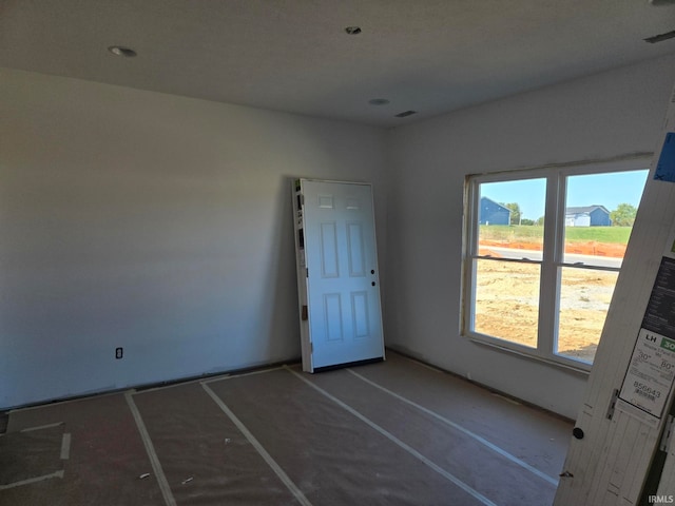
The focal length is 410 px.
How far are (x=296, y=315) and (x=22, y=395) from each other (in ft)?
8.15

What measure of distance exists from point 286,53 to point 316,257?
2162 millimetres

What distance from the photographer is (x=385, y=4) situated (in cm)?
213

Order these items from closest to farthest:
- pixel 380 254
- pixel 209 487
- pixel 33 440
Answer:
pixel 209 487, pixel 33 440, pixel 380 254

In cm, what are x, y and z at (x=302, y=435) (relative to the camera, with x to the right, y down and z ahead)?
(-26, 134, 298)

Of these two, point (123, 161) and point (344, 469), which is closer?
point (344, 469)

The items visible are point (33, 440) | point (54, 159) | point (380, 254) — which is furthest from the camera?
point (380, 254)

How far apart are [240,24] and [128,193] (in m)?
2.00

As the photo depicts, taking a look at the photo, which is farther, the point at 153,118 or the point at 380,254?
the point at 380,254

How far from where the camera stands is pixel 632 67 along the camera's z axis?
2.84 meters

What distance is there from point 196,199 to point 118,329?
1376mm

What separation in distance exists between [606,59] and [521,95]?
0.80 meters

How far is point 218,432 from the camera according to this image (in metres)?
3.00

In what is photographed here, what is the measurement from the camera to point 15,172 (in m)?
3.22

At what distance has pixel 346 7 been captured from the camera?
7.08 ft

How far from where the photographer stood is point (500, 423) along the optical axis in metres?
3.21

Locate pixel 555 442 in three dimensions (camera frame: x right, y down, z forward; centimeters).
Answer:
(157, 137, 294)

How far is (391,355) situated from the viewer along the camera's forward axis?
4859 mm

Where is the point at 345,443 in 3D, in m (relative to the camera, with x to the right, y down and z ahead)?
(0.06, 1.35, 2.88)

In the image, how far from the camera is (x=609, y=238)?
120 inches

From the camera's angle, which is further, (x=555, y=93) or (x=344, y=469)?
(x=555, y=93)

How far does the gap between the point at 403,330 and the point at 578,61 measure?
320 centimetres

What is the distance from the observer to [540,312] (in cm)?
350
